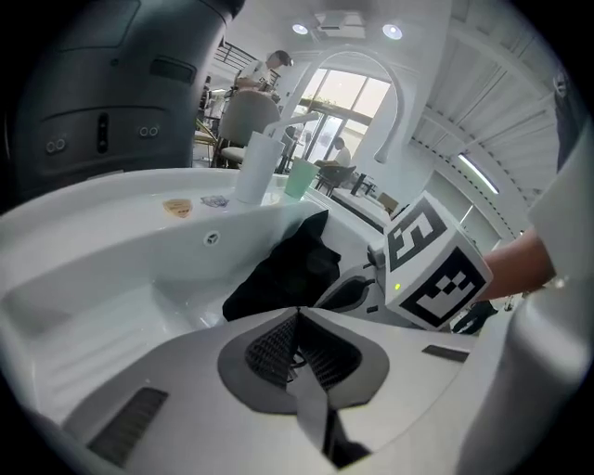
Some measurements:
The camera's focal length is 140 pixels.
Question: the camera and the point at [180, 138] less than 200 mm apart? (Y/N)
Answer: N.

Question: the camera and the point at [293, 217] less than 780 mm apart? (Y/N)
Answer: Y.

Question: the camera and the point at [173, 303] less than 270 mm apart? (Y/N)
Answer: Y.

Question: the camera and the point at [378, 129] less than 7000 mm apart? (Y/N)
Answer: Y.

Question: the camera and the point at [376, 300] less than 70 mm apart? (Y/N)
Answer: N.

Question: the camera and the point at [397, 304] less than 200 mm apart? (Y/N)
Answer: Y.

